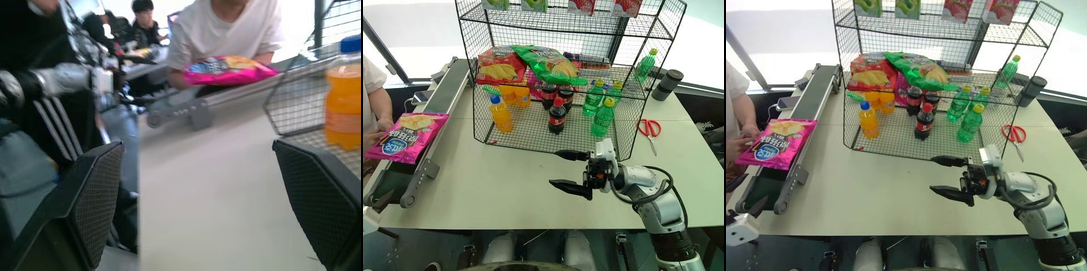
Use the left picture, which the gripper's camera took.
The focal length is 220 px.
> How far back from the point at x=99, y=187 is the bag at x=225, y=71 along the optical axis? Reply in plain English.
Estimated 41.6cm.
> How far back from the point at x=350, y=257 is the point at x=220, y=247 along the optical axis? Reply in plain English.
Estimated 19.4cm.
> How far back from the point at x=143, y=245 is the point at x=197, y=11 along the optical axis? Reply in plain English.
Estimated 53.0cm.
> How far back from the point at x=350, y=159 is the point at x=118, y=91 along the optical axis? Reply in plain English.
Estimated 18.5cm.
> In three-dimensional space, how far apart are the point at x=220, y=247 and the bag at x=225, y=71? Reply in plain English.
It's about 36.2cm.
